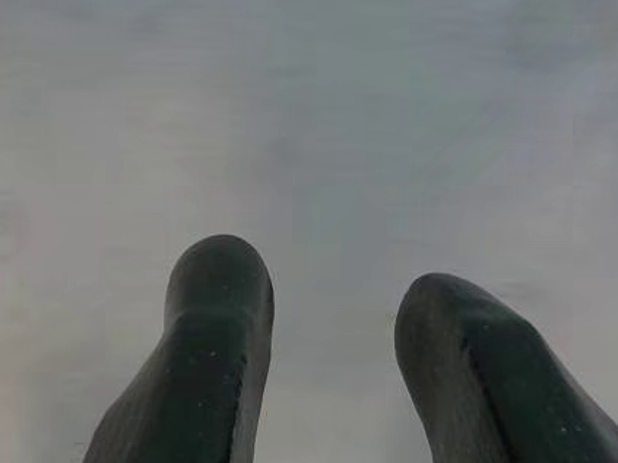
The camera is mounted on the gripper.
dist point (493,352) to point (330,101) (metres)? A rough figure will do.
0.21 metres
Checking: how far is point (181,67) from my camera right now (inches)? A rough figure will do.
10 inches
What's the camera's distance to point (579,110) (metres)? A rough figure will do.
0.29 metres
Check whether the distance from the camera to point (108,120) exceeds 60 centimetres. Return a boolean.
false
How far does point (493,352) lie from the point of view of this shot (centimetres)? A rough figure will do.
7 centimetres
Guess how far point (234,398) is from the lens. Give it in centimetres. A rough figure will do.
6 centimetres
